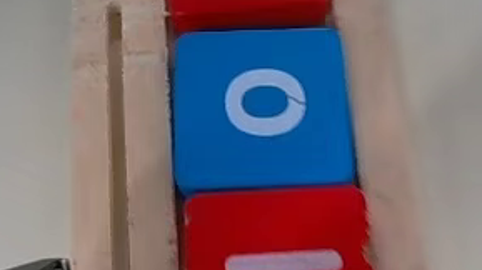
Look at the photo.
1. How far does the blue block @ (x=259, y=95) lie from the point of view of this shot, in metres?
~0.118 metres
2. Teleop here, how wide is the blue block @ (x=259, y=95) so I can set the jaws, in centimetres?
~3.1 centimetres
